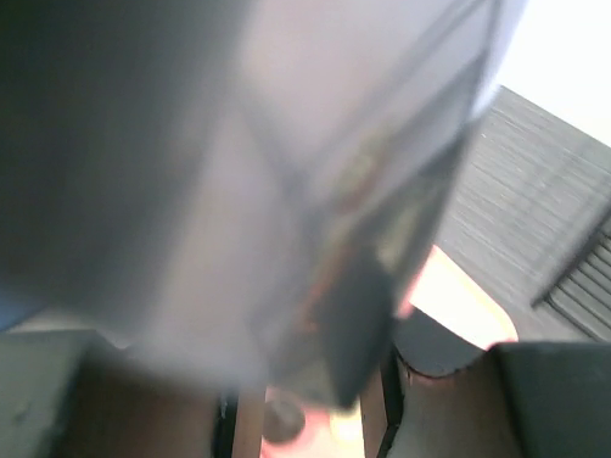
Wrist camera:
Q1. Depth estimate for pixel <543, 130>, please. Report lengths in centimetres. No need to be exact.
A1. Approx. 51 centimetres

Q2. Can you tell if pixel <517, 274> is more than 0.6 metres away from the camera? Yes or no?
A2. No

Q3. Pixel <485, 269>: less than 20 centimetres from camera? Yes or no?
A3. No

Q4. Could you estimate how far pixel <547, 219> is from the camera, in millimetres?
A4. Approx. 451 millimetres

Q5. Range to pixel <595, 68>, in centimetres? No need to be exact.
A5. Approx. 50 centimetres

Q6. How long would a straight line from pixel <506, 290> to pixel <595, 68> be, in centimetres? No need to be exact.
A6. Approx. 28 centimetres

